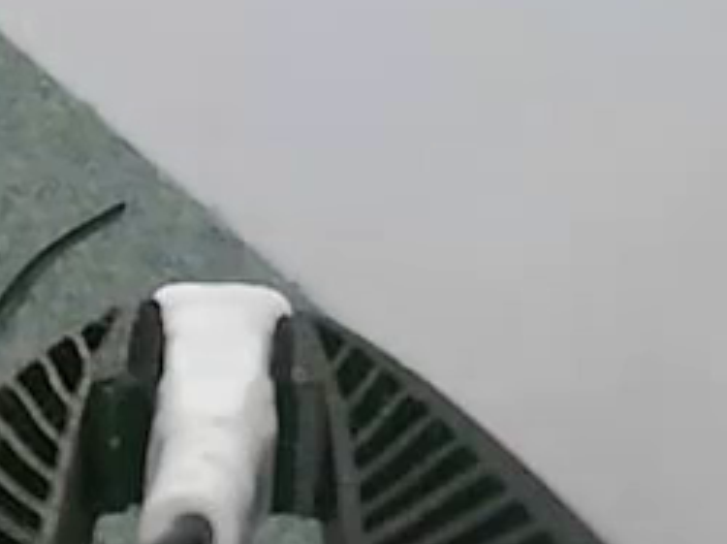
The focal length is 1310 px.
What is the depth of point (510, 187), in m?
0.525
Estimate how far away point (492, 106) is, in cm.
51.6
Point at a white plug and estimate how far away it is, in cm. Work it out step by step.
Pixel: (213, 408)
Edges: (149, 440), (274, 448)
Size in pixels = sqrt((274 - 149)^2 + (448 - 440)^2) = 125 px
Physical size ≈ 1.1 cm
Depth = focal length * physical size / size in pixels = 1310 * 1.1 / 125 = 11.5 cm
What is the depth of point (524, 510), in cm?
9.7
